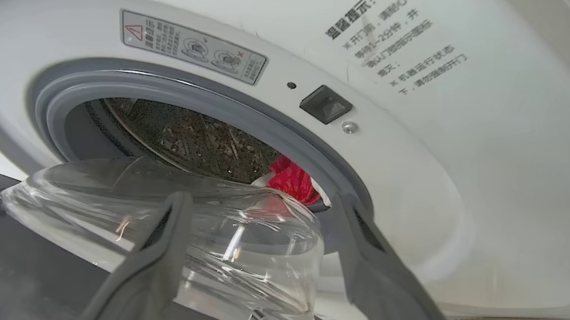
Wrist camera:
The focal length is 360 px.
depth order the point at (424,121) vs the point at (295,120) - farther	The point at (295,120)
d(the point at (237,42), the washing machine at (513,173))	0.152 meters
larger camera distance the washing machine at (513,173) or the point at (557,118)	The washing machine at (513,173)
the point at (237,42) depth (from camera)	0.177 meters
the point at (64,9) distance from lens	0.178 meters
